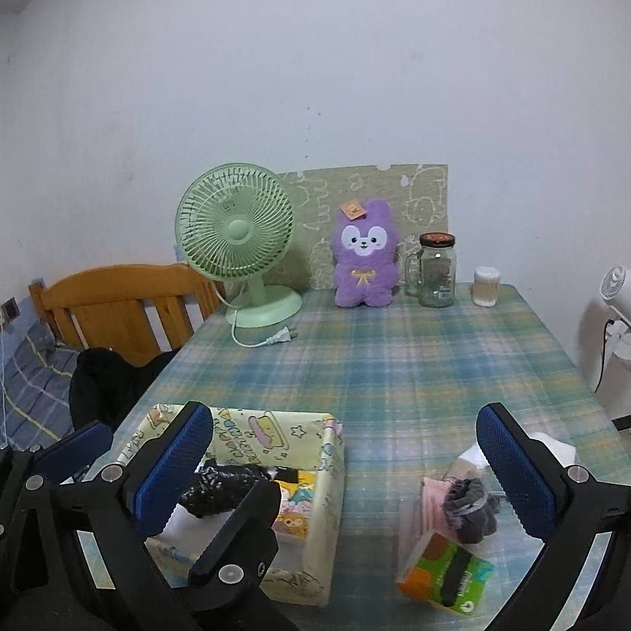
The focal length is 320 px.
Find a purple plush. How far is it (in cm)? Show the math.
Location: (365, 243)
Edges: (363, 203), (365, 302)
Size in the image = √((365 − 363)² + (302 − 203)²) = 99 px
Real size ≈ 21.1 cm
Distance from the camera = focal length × real size ÷ size in the image = 320 × 21.1 ÷ 99 = 68.2 cm
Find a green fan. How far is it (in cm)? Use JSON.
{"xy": [235, 218], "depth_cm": 49.2}
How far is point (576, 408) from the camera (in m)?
0.34
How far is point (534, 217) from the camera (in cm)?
63.3
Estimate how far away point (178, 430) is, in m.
0.09
